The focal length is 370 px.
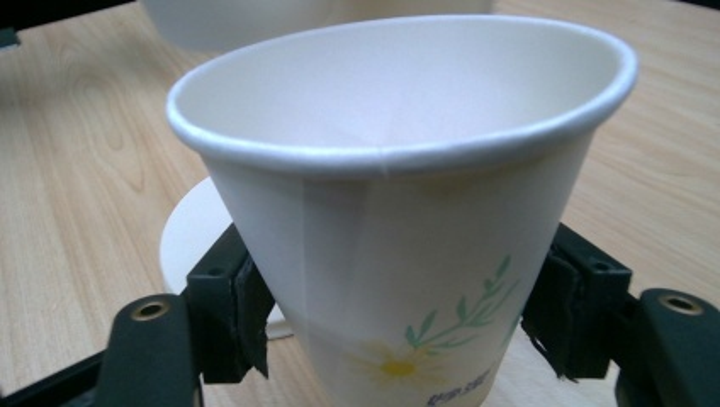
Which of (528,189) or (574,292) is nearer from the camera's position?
(528,189)

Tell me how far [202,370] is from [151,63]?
0.32 meters

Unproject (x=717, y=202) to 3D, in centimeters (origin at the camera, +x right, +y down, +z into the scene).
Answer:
(17.8, 0.0, 18.2)

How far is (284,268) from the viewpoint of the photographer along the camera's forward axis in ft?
0.19

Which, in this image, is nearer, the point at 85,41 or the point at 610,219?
the point at 610,219

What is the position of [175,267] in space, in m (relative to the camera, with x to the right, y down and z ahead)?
(-0.078, 0.027, 0.157)

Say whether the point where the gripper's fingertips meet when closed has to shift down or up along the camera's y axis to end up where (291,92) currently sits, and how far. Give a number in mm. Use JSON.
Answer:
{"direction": "up", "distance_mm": 32}

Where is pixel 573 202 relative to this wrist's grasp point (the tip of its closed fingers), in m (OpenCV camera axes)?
(0.099, -0.007, 0.073)

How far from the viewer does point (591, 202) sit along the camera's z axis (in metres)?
0.18

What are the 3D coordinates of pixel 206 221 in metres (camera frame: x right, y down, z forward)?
(-0.072, 0.009, 0.173)

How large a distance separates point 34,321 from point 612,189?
0.905ft

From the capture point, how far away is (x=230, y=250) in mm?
76

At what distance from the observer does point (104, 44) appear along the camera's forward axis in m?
0.34

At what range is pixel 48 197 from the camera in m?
0.20

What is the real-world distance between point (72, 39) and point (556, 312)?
1.503 ft

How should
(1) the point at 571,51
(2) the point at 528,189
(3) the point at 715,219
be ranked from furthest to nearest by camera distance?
1. (3) the point at 715,219
2. (1) the point at 571,51
3. (2) the point at 528,189

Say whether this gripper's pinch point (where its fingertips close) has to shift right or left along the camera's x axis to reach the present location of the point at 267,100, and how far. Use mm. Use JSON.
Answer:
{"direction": "left", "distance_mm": 29}

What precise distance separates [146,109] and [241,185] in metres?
0.26

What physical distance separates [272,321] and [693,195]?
8.38 inches

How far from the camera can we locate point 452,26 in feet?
0.27

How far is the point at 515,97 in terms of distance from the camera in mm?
78

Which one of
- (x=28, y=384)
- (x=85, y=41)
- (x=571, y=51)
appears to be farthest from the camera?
(x=85, y=41)

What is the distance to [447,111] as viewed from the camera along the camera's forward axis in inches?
3.50

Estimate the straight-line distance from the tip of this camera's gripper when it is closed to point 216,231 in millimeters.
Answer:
93

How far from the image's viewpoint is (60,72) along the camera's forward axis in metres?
0.31

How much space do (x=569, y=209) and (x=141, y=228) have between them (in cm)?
21.5

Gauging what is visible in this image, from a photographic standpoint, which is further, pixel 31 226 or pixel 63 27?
pixel 63 27
